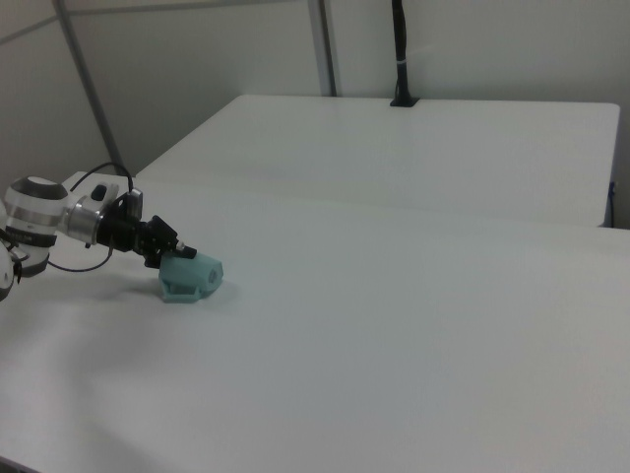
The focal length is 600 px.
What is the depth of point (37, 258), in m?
1.066
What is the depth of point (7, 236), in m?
1.040
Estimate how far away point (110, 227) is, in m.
1.138
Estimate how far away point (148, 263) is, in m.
1.207
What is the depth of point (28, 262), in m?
1.049
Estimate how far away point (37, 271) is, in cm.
107.5
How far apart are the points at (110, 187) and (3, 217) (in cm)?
30.2
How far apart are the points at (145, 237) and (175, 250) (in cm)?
6.3
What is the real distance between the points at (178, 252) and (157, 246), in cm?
4.3
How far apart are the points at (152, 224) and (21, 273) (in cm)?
23.9
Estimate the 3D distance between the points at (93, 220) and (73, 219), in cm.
3.7
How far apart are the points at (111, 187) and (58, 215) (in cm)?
11.8
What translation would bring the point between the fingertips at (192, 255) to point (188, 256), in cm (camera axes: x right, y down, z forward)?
-0.5, 0.2, -1.2
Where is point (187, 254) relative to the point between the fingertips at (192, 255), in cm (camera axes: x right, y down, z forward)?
-0.6, -0.2, -1.6
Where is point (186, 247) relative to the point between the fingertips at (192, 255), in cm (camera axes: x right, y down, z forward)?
-0.9, -1.6, -1.1
